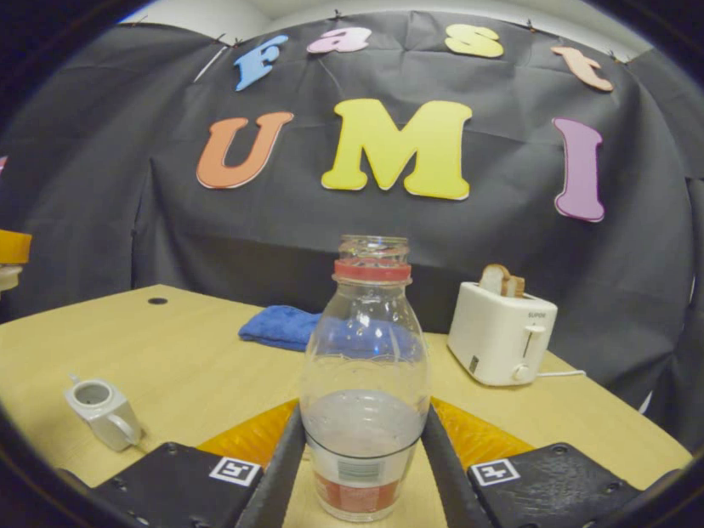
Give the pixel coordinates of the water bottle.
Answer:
[366, 376]

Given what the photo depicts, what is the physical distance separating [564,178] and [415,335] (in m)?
0.684

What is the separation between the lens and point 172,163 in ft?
2.763

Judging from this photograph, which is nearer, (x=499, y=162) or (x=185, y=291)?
(x=499, y=162)

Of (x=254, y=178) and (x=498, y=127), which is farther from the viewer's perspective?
(x=254, y=178)

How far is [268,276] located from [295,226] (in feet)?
0.568

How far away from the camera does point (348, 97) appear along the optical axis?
2.201ft

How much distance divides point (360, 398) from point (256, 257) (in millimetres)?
700

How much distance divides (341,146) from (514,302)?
59.4 centimetres

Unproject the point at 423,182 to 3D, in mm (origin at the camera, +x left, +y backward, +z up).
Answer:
(-169, -613, 224)

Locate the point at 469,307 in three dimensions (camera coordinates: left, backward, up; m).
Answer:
(-0.224, -0.481, -0.092)

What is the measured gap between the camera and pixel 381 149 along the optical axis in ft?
2.107

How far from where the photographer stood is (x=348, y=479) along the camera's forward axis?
8.9 centimetres

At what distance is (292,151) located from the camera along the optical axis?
0.714m

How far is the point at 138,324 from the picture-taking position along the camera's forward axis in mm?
480

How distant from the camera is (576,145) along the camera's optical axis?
45.8 cm

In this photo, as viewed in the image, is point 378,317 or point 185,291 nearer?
point 378,317

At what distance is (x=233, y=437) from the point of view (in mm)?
79
